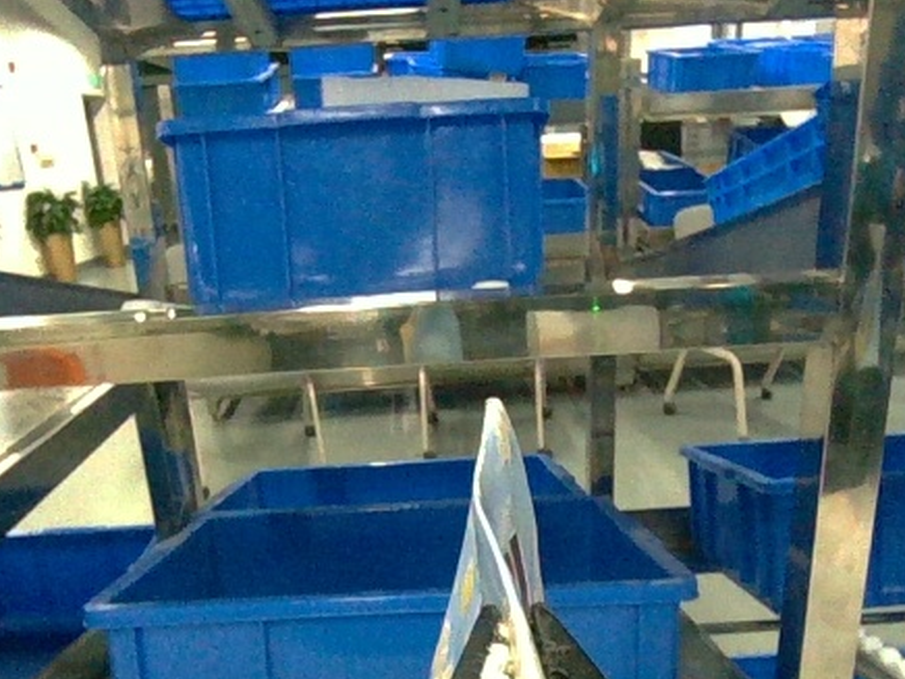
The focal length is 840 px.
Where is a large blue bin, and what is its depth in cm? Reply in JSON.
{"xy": [372, 200], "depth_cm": 76.1}
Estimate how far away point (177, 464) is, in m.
1.28
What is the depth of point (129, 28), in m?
1.08
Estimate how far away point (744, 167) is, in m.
1.04
